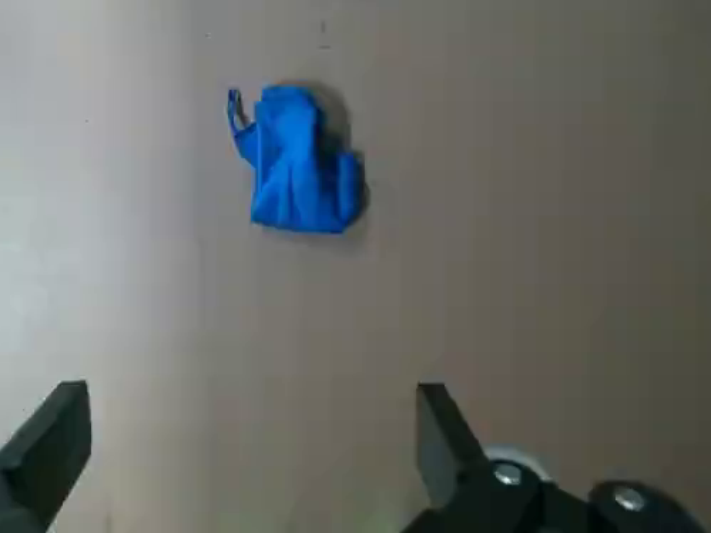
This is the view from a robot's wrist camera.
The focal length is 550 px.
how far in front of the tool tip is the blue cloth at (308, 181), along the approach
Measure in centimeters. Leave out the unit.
39.4
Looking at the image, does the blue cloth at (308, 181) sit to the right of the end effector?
Yep
